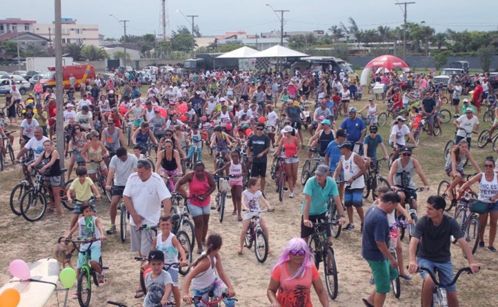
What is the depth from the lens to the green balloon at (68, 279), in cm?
652.3
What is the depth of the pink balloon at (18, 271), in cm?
631.6
